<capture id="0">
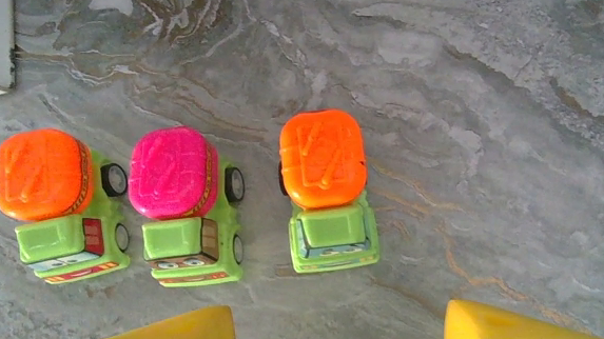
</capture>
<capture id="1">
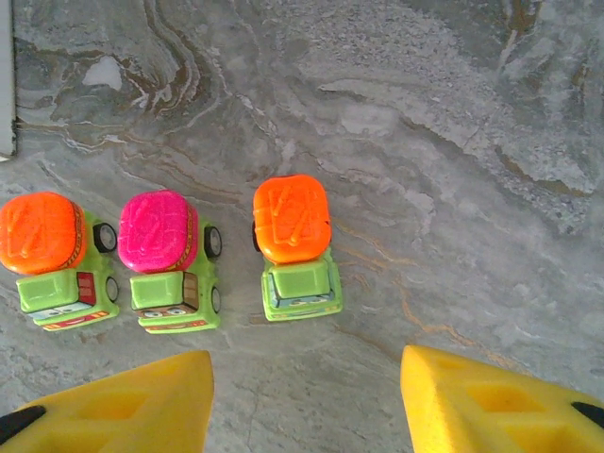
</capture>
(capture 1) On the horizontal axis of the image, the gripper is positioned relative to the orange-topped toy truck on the right.
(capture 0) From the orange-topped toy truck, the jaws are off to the right as seen in the photo.
